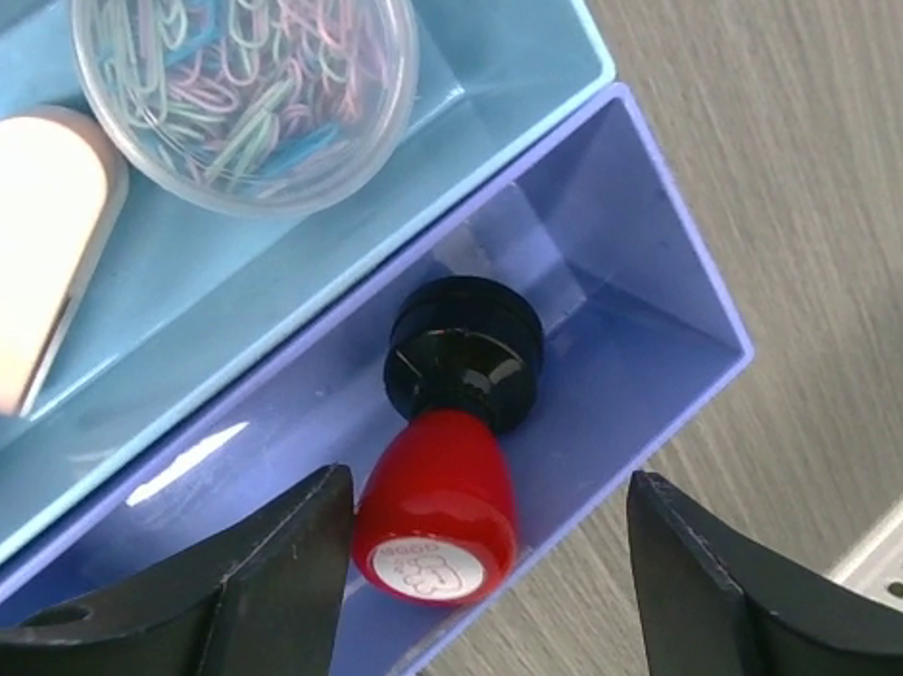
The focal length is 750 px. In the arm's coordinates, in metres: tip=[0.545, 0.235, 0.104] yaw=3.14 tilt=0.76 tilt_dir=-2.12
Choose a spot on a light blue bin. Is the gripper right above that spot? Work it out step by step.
Light blue bin: pixel (198, 290)
Spot straight below the gripper: (488, 481)
Error right in the picture ≈ -0.044 m
Error up in the picture ≈ 0.032 m
Picture right, in the arm's axes = (cos(yaw), sin(yaw)) = (cos(3.14), sin(3.14)) = (-1.000, 0.002)
Picture up, in the arm's axes = (-sin(yaw), cos(yaw)) = (-0.002, -1.000)
Move = error right * picture right + error up * picture up = -0.044 * (-1.000, 0.002) + 0.032 * (-0.002, -1.000) = (0.044, -0.032) m
Goal = tip + move = (0.545, 0.235) + (0.044, -0.032) = (0.589, 0.203) m
Distance to move = sqrt(0.044^2 + (-0.032)^2) = 0.054 m
Lined up (within 0.02 m)? 0.054 >= 0.02, so no
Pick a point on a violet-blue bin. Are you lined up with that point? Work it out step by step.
Violet-blue bin: pixel (583, 223)
Spot straight below the gripper: (488, 481)
Error right in the picture ≈ 0.049 m
Error up in the picture ≈ 0.048 m
Picture right, in the arm's axes = (cos(yaw), sin(yaw)) = (cos(3.14), sin(3.14)) = (-1.000, 0.002)
Picture up, in the arm's axes = (-sin(yaw), cos(yaw)) = (-0.002, -1.000)
Move = error right * picture right + error up * picture up = 0.049 * (-1.000, 0.002) + 0.048 * (-0.002, -1.000) = (-0.049, -0.048) m
Goal = tip + move = (0.545, 0.235) + (-0.049, -0.048) = (0.496, 0.187) m
Distance to move = sqrt((-0.049)^2 + (-0.048)^2) = 0.069 m
Lined up (within 0.02 m)? 0.069 >= 0.02, so no
